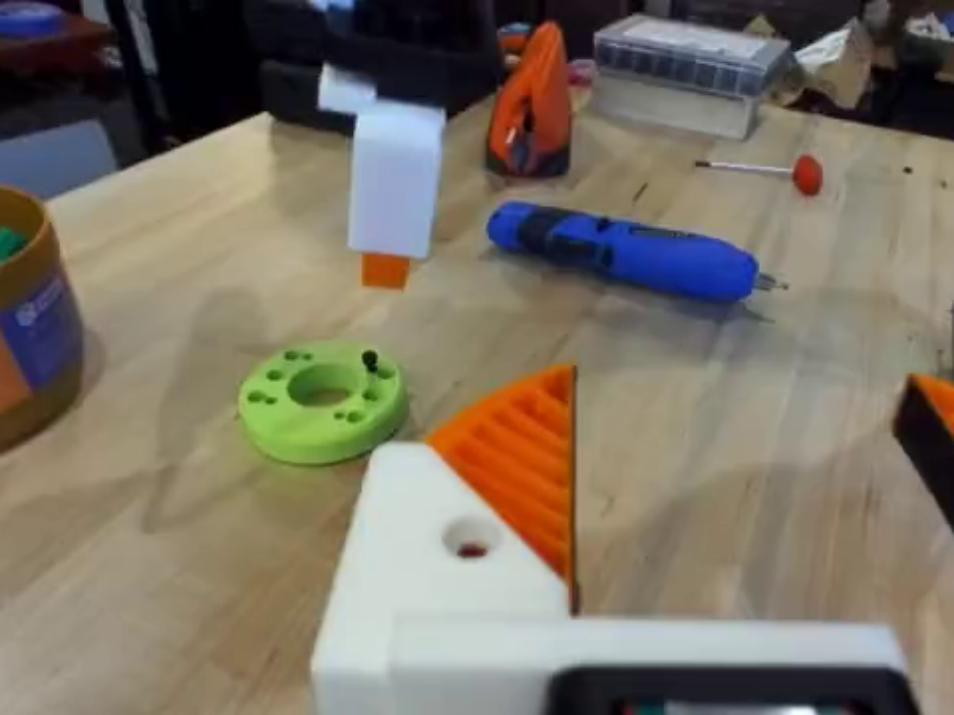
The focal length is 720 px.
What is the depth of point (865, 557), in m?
0.357
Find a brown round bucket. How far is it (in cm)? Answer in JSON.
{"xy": [4, 314], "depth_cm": 34.1}
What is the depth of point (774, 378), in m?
0.468
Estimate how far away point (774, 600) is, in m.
0.333
